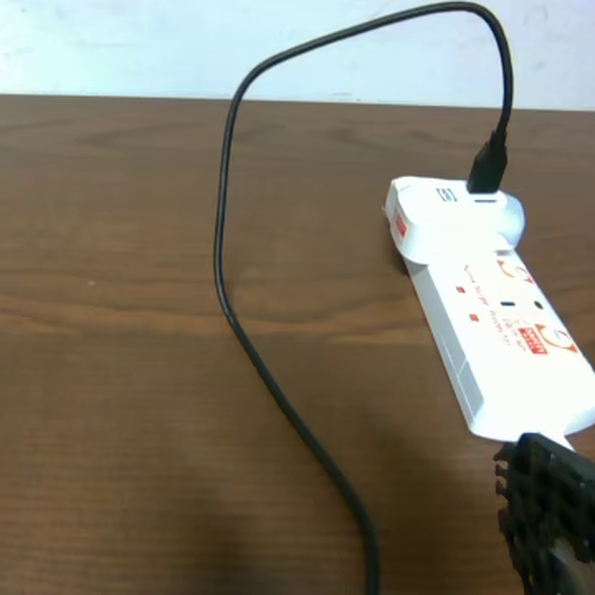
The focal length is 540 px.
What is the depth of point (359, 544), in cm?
21.0
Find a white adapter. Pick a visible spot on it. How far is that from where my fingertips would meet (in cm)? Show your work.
Where the fingertips would meet: at (227, 491), depth ≈ 9.5 cm
White adapter: at (528, 389), depth ≈ 23.5 cm
Forward = object depth - fingertip depth = 23.5 - 9.5 = 14.0 cm
Right of the fingertips ≈ 13.2 cm
Down from the fingertips ≈ 0.7 cm
Straight-line distance = sqrt(forward^2 + right^2 + down^2) = sqrt(14.0^2 + 13.2^2 + 0.7^2) = 19.3 cm
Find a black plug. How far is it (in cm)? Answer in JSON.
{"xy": [491, 159], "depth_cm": 29.7}
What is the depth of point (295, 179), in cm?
43.1
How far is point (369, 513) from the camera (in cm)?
22.0
